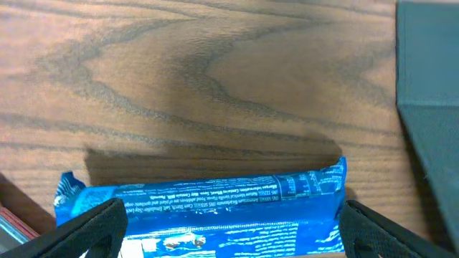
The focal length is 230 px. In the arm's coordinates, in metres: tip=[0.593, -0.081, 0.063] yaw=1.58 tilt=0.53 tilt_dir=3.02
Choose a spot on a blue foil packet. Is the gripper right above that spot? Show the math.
Blue foil packet: at (208, 204)
Where the gripper would land: (225, 198)
Gap right in the image: about -0.009 m
Gap up in the image: about -0.003 m
Image right, in the arm's axes = (cos(yaw), sin(yaw)) = (cos(1.58), sin(1.58)) = (-0.009, 1.000)
Image up, in the arm's axes = (-sin(yaw), cos(yaw)) = (-1.000, -0.009)
Move = gap right * image right + gap up * image up = -0.009 * (-0.009, 1.000) + (-0.003) * (-1.000, -0.009) = (0.003, -0.009) m
New position = tip + move = (0.593, -0.081) + (0.003, -0.009) = (0.596, -0.090) m
Length of the move = sqrt(0.003^2 + (-0.009)^2) = 0.009 m
Lined up (within 0.02 m)? 0.009 < 0.02, so yes
